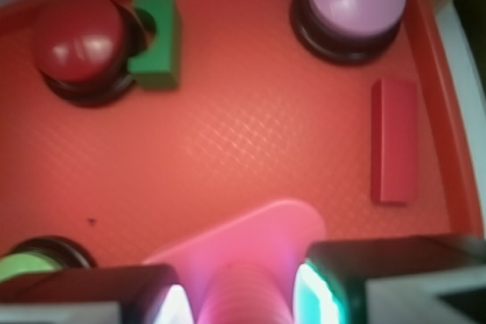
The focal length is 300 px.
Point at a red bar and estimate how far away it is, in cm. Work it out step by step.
Pixel: (394, 95)
Edge pixels: (394, 203), (395, 78)
Size in pixels = √((395 - 394)² + (203 - 78)²) = 125 px
Real size ≈ 9.2 cm
Distance = focal length · real size / size in pixels = 300 · 9.2 / 125 = 22.1 cm
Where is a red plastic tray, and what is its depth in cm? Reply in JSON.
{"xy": [266, 122], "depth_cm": 22.6}
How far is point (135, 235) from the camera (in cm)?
22.3
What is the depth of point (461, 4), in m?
0.244
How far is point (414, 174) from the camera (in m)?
0.210
